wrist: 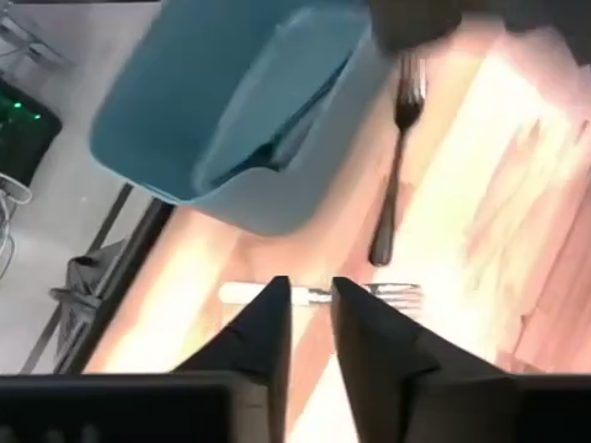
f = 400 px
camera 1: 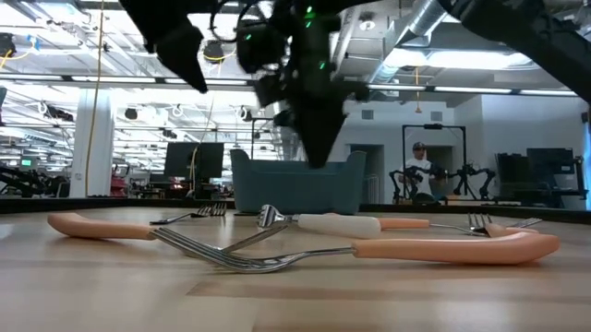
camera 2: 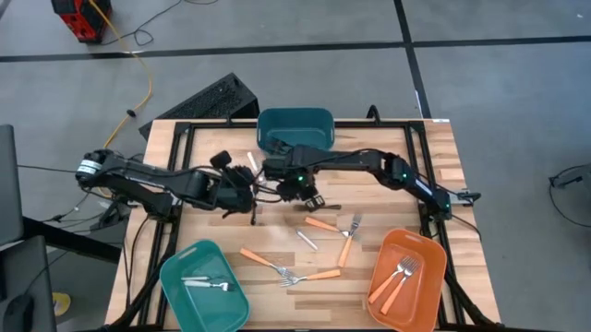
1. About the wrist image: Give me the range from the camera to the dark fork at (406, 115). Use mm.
About 334 millimeters from the camera.
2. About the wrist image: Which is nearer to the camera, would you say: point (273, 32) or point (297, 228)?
That's point (297, 228).
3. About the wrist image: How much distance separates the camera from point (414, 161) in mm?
I'd say 318 millimeters.
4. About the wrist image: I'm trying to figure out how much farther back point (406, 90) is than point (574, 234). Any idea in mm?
That's about 88 millimeters.
